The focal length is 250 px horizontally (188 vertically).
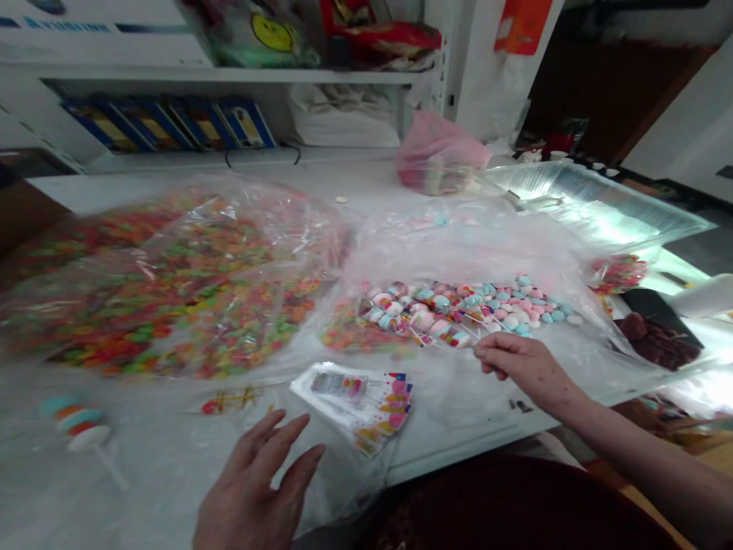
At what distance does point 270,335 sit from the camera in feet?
1.435

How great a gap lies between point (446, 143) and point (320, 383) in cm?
85.0

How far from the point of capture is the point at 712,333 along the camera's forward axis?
306mm

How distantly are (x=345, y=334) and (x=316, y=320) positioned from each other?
0.079 m

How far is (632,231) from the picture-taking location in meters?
0.499

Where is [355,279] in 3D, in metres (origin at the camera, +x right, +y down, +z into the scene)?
(-0.014, 0.009, 0.422)

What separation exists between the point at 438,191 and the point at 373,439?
0.801 m

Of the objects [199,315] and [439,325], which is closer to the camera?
[439,325]

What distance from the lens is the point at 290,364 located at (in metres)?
0.405

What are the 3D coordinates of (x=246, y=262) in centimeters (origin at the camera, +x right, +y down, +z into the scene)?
(-22.5, -3.3, 55.2)

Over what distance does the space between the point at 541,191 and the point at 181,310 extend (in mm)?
1002

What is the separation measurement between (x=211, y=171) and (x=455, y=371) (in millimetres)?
1140

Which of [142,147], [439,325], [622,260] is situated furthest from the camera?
[142,147]

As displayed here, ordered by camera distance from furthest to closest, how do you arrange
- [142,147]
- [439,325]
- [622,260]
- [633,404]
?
[142,147] → [633,404] → [622,260] → [439,325]

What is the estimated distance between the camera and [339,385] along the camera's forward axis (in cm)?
36.6

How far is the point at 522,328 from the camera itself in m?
0.389

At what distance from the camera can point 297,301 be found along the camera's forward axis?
1.600ft

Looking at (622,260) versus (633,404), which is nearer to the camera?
(622,260)

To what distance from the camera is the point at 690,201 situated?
1460 mm

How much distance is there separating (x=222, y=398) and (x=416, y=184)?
2.661 ft

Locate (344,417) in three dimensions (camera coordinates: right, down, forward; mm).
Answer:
(-25, 247, 335)

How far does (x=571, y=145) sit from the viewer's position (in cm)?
102.1

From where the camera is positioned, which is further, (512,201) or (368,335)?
(512,201)
